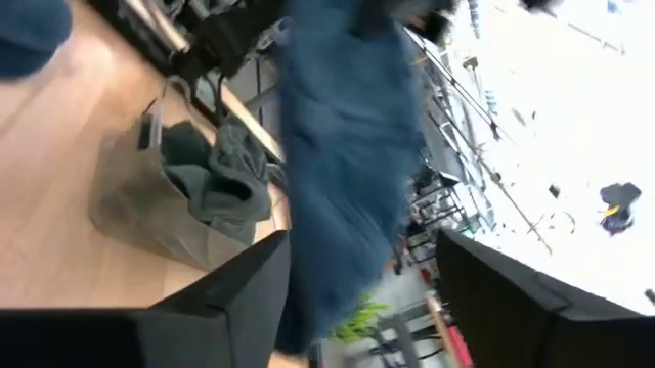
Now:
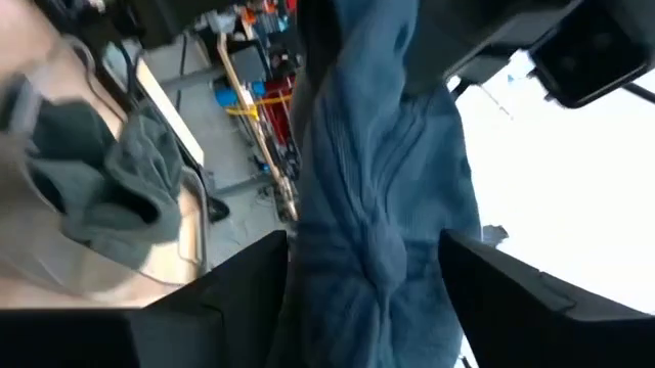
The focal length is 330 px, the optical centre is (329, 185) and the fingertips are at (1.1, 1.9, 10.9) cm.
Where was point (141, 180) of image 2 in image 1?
[235, 170]
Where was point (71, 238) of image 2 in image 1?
[198, 219]
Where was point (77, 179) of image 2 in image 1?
[193, 175]
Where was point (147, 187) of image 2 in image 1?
[240, 174]
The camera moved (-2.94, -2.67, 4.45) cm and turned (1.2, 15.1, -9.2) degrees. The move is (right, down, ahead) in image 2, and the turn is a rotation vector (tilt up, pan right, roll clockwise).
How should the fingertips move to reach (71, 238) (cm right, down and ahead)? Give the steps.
In image 1: (198, 219)
Lens distortion: small
With the camera's turn undone = (198, 219) rotated by (-1.2, -15.1, 9.2) degrees = (77, 199)
Parallax in y = 199 − 238 = -39 px
Pixels from centre = 199 − 185 = 14 px
Depth = (focal length × move down − pixels from centre × move ahead) ÷ parallax = (330 × (-2.67) − 14 × 4.45) ÷ (-39) = (-881.1 − 62.3) ÷ (-39) = -943.4 ÷ (-39) = 24.2 cm
Right of the camera ≈ -19.2 cm
Down from the camera ≈ 4.0 cm
From the fingertips = (right, down, depth) − fingertips = (-19.2, 4.0, 24.2) − (1.1, 1.9, 10.9) = (-20.3, 2.1, 13.3) cm
Between the fingers? no
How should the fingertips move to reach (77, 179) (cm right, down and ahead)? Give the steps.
In image 1: (193, 175)
Lens distortion: small
With the camera's turn undone = (193, 175) rotated by (-1.2, -15.1, 9.2) degrees = (80, 148)
Parallax in y = 148 − 179 = -31 px
Pixels from centre = 148 − 185 = -37 px
Depth = (focal length × move down − pixels from centre × move ahead) ÷ parallax = (330 × (-2.67) − (-37) × 4.45) ÷ (-31) = (-881.1 − (-164.65)) ÷ (-31) = -716.45 ÷ (-31) = 23.1 cm
Right of the camera ≈ -17.9 cm
Down from the camera ≈ -0.4 cm
From the fingertips = (right, down, depth) − fingertips = (-17.9, -0.4, 23.1) − (1.1, 1.9, 10.9) = (-19.0, -2.3, 12.2) cm
Between the fingers? no
